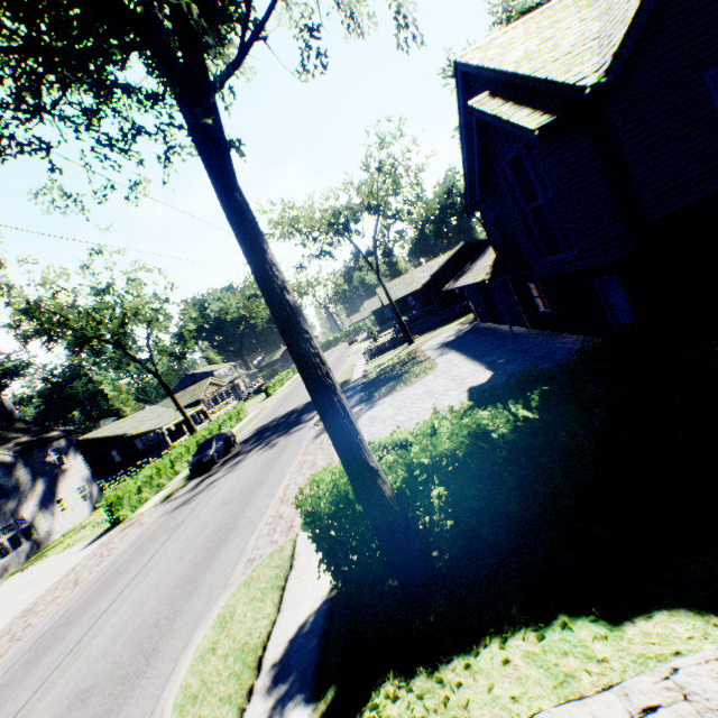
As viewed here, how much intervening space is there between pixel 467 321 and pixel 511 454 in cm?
2702

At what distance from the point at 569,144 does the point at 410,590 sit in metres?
10.7

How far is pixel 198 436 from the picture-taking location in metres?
31.6

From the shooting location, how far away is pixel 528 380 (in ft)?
22.8

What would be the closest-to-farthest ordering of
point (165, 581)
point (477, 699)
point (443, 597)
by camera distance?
point (477, 699)
point (443, 597)
point (165, 581)

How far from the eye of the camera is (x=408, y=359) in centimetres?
2736

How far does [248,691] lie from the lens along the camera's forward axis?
579 centimetres

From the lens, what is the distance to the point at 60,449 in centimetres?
3170

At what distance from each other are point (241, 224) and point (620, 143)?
9097 millimetres

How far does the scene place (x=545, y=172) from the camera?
32.2 ft

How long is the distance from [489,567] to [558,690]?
1942 mm

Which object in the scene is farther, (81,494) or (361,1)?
(81,494)

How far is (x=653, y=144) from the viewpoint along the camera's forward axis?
27.7 feet

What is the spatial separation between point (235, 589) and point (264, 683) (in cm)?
337

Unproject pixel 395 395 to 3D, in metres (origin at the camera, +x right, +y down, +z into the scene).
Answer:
(1.97, 1.97, 19.38)

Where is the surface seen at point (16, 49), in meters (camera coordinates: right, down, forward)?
(-6.32, -5.70, 6.62)

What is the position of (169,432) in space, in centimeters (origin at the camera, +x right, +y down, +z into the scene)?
(-2720, 1057, 5166)

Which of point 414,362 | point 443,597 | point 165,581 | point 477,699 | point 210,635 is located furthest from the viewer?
point 414,362

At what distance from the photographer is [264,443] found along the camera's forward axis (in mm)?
23750

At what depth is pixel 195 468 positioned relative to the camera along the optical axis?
23.9 m

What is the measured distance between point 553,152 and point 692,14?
370 centimetres

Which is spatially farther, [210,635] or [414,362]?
[414,362]

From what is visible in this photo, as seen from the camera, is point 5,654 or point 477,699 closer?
point 477,699
